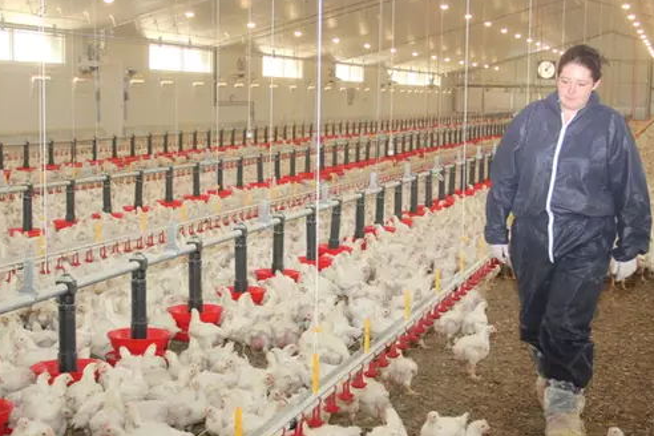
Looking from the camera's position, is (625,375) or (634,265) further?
(625,375)

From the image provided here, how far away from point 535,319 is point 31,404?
2620 mm

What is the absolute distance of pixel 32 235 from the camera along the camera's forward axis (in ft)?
34.9

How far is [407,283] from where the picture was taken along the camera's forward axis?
26.4ft

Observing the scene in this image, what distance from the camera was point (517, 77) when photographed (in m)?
56.2

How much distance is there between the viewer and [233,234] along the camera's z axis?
7915 millimetres

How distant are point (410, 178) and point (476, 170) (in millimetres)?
5865

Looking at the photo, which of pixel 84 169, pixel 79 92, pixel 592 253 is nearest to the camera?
pixel 592 253

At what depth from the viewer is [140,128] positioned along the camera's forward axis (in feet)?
84.1

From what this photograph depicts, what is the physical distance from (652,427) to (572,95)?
6.31ft

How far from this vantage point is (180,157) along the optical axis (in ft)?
62.9

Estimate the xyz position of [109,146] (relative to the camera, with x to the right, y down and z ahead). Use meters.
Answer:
(-5.07, -1.66, 22.93)

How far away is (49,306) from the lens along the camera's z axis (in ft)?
24.4

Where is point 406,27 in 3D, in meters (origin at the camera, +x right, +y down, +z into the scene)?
(2.64, -6.37, 32.57)

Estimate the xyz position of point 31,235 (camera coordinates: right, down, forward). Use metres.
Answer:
(-3.21, 0.20, 10.65)

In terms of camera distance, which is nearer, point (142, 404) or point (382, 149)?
point (142, 404)

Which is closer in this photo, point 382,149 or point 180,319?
point 180,319

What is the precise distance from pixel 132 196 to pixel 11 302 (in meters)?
8.64

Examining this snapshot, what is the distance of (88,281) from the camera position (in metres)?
6.19

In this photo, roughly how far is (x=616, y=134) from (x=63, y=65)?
18465 millimetres

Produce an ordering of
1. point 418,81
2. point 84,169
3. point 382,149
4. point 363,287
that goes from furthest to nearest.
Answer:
point 418,81 → point 382,149 → point 84,169 → point 363,287

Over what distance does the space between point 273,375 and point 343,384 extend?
1.53 ft

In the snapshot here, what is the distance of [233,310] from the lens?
711cm
